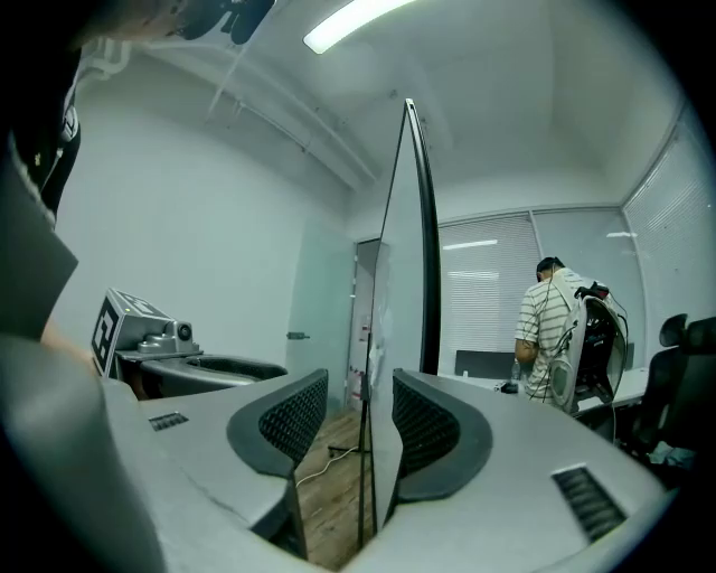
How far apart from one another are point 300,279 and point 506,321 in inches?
81.75

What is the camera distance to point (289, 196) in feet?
5.80

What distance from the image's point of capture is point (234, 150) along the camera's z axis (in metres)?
1.25

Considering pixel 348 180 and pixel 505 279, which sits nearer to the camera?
pixel 505 279

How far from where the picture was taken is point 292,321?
1.66 m

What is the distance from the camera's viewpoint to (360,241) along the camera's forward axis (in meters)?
2.29

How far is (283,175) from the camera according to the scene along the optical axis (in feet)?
5.64

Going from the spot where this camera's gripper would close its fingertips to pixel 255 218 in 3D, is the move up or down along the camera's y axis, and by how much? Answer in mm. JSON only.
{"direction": "up", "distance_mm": 703}

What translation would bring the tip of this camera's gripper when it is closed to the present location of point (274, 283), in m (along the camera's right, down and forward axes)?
(-0.839, -0.060, 1.476)

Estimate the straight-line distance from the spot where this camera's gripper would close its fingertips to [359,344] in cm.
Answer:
230.0

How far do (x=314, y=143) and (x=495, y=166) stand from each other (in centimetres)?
226.2

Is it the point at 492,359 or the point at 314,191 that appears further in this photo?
the point at 314,191

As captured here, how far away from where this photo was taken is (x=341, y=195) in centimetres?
245.5

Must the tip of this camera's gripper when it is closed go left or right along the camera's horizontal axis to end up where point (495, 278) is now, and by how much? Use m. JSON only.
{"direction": "right", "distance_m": 1.286}

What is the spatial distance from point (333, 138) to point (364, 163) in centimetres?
55.0

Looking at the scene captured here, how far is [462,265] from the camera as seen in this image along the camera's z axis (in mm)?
1564

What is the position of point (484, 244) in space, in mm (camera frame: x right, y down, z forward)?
(1258, -401, 1460)

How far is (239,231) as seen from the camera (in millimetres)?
1352

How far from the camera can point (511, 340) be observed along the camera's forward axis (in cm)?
116.5

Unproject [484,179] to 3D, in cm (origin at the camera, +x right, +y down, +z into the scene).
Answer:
(144.3, -120.9, 151.1)

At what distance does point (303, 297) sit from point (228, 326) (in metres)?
0.80

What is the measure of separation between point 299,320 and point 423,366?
68.36 inches

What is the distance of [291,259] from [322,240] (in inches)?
19.65

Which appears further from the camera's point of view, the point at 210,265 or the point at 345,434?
the point at 345,434

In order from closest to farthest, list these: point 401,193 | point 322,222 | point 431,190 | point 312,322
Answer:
point 431,190
point 401,193
point 312,322
point 322,222

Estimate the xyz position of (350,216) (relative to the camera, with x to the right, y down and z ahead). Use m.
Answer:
(-0.140, -1.044, 2.504)

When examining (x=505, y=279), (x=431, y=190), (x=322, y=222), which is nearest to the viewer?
(x=431, y=190)
